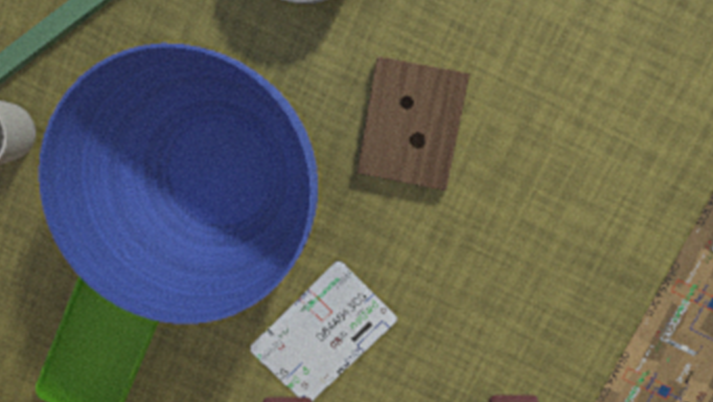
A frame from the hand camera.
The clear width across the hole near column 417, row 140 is 0.4 inches.
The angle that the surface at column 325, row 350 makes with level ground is 0 degrees.
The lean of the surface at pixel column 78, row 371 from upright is 90 degrees.
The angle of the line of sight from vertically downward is 11 degrees.
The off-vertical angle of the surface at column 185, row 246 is 43 degrees.
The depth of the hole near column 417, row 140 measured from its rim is 0.3 inches.
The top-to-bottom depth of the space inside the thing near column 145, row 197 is 3.0 inches.
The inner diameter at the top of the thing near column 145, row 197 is 5.6 inches.
